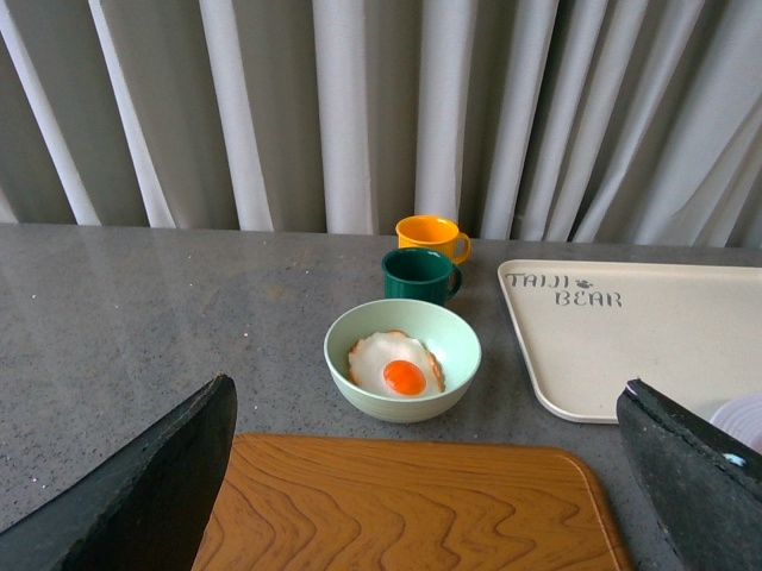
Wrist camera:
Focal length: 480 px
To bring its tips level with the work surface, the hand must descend 8.9 inches.
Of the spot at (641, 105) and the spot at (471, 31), the spot at (641, 105) is lower.
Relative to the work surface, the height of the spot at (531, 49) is 9.8 inches.
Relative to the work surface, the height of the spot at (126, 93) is 7.8 inches.
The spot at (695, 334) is 0.0 inches above the work surface.
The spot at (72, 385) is 0.0 inches above the work surface.
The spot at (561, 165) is 4.4 inches above the work surface.
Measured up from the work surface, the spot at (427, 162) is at 4.3 inches.
